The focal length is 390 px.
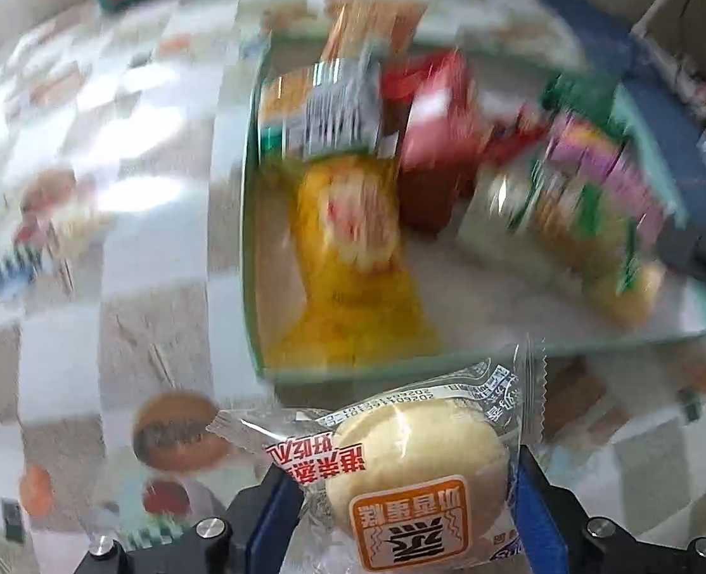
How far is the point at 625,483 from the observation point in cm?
15.6

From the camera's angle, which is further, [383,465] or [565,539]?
[383,465]

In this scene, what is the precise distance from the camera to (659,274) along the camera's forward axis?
16.6 centimetres

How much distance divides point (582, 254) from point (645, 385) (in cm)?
9.8

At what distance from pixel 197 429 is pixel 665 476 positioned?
0.876 ft

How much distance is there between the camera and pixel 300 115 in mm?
186

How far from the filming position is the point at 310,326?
0.153 metres

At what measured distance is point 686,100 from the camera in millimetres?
338

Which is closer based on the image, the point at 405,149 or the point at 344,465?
the point at 344,465

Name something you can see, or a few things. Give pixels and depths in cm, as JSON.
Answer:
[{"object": "wrapped steamed cake", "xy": [413, 475], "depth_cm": 8.9}]

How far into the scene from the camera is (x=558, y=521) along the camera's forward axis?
65 mm

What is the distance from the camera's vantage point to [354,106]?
17.6 cm

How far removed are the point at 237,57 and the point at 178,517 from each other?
0.304 m

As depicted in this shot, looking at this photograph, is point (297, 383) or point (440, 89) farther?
point (297, 383)

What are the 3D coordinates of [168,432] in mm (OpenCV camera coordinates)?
(-89, 64, 160)

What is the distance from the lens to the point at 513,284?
199 millimetres

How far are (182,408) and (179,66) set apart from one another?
25.5 centimetres

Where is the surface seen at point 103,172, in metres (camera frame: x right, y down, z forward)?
(-0.165, -0.082, 0.212)
